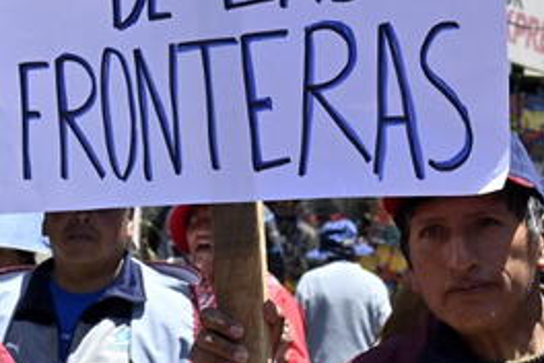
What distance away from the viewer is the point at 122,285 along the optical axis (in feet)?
18.5

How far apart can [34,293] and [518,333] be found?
238 centimetres

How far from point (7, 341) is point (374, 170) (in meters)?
2.41

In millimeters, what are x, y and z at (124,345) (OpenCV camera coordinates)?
(-393, 437, 5484)

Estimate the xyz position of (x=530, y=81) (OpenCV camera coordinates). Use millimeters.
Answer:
(2407, -930, 19056)

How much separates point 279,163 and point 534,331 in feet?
1.92

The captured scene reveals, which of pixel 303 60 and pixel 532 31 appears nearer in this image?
pixel 303 60

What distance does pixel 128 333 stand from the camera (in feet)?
18.1

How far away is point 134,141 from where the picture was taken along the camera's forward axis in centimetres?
344

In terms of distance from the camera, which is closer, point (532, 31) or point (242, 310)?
point (242, 310)

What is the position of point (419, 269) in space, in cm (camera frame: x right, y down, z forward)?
(26, 15, 356)

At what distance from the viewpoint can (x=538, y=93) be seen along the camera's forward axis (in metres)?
19.2

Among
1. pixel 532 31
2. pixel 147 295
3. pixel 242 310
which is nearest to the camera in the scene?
pixel 242 310

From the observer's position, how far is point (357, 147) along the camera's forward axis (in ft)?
10.9

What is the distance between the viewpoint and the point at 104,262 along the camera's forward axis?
5685 millimetres

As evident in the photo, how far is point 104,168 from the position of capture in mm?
3470

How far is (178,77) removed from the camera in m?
3.41

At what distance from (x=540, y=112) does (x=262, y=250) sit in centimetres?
1601

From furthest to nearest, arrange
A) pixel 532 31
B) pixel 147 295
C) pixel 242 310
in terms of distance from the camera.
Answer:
pixel 532 31 > pixel 147 295 > pixel 242 310

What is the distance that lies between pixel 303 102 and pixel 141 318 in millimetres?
2309

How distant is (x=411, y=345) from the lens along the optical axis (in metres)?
3.54

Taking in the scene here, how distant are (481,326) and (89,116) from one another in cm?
75
